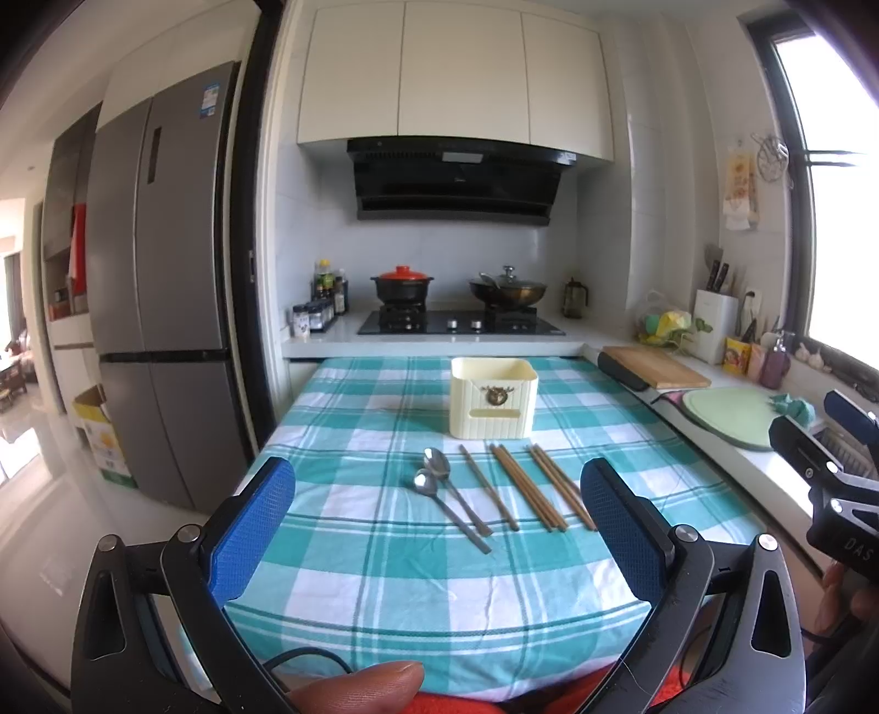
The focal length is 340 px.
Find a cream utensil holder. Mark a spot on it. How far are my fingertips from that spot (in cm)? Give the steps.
Where the fingertips would meet: at (436, 452), depth ≈ 13.1 cm
Cream utensil holder: at (493, 392), depth ≈ 61.1 cm
Forward = object depth - fingertip depth = 61.1 - 13.1 = 48.0 cm
Right of the fingertips ≈ 10.2 cm
Down from the fingertips ≈ 1.9 cm
Straight-line distance = √(forward² + right² + down²) = √(48.0² + 10.2² + 1.9²) = 49.1 cm
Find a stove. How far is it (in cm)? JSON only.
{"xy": [395, 318], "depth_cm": 130.6}
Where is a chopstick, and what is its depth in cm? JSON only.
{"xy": [493, 494], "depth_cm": 48.6}
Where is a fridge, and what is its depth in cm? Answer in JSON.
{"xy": [151, 288], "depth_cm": 88.9}
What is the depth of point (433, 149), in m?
1.078
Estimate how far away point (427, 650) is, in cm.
24.7
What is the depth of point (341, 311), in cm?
148.3
